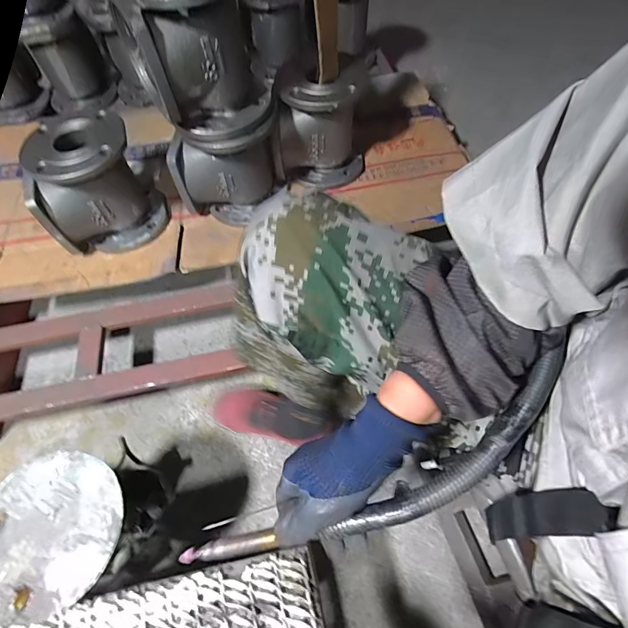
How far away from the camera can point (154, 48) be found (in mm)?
500

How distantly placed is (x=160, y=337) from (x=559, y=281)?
756mm

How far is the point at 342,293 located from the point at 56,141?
631mm

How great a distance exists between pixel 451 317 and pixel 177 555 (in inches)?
23.69

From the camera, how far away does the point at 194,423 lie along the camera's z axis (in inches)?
28.64

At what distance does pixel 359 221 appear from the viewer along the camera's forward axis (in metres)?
0.351

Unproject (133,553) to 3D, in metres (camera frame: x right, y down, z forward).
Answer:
(-0.292, 0.388, 0.618)

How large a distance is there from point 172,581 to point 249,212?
2.087ft

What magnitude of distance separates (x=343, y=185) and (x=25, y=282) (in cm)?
66.7

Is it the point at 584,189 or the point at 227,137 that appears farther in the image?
the point at 227,137

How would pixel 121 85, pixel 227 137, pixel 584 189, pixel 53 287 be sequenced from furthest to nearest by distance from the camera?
pixel 121 85 → pixel 53 287 → pixel 227 137 → pixel 584 189

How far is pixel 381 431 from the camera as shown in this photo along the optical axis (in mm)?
284

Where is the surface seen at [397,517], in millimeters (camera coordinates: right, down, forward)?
(68, 164, 308)

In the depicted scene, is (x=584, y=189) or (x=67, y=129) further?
(x=67, y=129)

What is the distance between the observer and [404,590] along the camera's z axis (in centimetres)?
58.7

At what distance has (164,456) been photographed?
684 mm

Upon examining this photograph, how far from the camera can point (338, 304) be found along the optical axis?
0.341 m

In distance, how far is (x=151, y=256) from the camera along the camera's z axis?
74.8 centimetres

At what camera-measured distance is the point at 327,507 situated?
0.932 ft

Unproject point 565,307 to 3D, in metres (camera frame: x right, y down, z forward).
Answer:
(0.166, -0.004, 0.251)

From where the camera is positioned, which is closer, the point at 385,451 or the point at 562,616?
the point at 385,451

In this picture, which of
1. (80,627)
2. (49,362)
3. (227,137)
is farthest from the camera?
(49,362)

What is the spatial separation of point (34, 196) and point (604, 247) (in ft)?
2.501
